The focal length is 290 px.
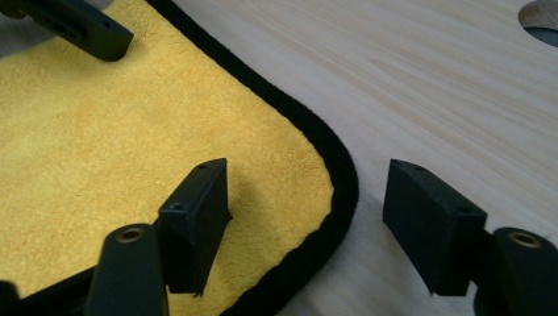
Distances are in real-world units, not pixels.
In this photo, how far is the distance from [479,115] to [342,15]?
3.95 inches

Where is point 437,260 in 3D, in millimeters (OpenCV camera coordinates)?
(36, 23, 65)

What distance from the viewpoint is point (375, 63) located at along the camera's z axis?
15.3 centimetres

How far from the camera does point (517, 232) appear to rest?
0.199ft

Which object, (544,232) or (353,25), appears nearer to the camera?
(544,232)

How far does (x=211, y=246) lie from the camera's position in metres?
0.074

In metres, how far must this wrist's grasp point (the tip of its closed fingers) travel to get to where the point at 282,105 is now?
0.039

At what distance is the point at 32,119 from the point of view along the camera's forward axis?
142 millimetres

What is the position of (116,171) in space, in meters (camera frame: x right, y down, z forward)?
(-0.066, 0.006, 0.115)

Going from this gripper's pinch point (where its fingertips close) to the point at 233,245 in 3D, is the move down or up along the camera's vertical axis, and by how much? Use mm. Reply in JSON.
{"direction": "down", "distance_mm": 21}

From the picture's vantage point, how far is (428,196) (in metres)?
0.068

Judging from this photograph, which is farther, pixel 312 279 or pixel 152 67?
pixel 152 67

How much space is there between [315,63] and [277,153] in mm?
65

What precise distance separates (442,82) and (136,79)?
158mm

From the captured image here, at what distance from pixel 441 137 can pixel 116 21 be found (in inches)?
6.71

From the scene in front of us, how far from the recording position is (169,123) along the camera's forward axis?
0.125 m

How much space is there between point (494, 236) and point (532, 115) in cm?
10.1

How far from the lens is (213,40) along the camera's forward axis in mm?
161

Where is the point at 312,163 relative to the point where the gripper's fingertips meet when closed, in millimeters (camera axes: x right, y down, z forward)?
(5, -4, 4)

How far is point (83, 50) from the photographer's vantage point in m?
0.159

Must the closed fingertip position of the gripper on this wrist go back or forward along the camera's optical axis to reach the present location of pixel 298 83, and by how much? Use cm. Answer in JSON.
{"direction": "forward", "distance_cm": 3.7}

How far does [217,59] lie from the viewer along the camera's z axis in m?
0.153

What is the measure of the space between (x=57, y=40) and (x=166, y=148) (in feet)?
0.363

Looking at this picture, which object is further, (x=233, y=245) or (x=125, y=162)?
(x=125, y=162)

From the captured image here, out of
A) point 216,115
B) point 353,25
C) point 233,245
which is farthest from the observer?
point 353,25

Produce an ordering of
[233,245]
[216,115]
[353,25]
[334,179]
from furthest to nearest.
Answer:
1. [353,25]
2. [216,115]
3. [334,179]
4. [233,245]

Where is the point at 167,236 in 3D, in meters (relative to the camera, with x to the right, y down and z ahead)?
(-0.024, 0.017, 0.063)
